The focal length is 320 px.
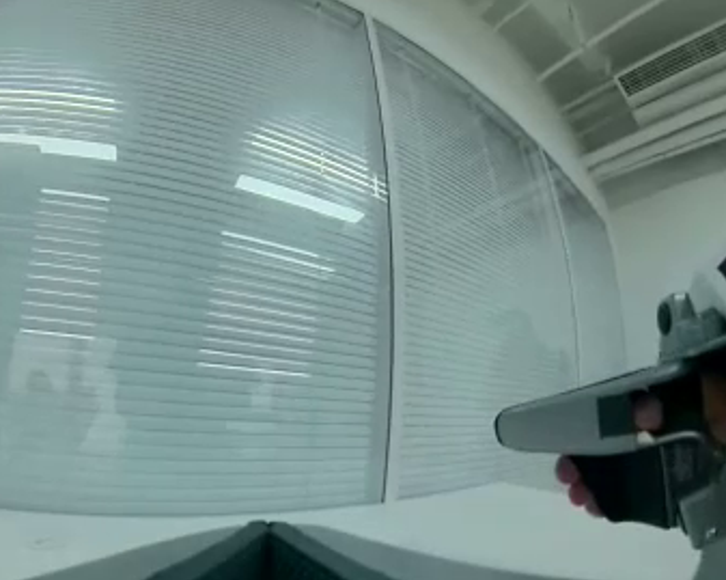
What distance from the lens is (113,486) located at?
0.29 meters

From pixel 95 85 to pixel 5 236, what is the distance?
0.32 meters

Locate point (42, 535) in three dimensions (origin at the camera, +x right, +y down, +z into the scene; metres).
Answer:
(-0.326, 0.252, 0.166)

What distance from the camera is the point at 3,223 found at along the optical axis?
286 millimetres

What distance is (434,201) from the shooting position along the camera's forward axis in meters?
0.86

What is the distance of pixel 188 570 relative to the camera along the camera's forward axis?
5.0 cm

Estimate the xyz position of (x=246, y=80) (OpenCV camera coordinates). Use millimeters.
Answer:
(-213, -449, 620)

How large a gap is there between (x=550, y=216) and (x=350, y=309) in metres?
1.17

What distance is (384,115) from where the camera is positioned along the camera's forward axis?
2.758 ft

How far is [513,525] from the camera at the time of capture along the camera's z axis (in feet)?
1.47

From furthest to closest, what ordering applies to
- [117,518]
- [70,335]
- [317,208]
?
[317,208] → [70,335] → [117,518]

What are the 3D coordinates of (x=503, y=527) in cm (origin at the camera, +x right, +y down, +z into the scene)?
(24.9, 35.7, 44.1)

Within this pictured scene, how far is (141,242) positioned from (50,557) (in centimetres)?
42.9

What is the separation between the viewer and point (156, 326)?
1.298 feet

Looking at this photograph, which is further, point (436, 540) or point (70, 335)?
point (436, 540)

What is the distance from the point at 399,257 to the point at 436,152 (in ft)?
1.32

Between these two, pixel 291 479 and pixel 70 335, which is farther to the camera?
pixel 291 479

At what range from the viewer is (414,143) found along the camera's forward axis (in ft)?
2.90

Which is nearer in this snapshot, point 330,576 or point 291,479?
point 330,576

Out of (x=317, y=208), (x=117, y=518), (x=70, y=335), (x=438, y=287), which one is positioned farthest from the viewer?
(x=438, y=287)

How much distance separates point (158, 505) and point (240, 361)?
0.828ft

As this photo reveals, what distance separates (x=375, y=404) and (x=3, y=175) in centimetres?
75.3

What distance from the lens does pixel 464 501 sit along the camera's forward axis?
592 mm
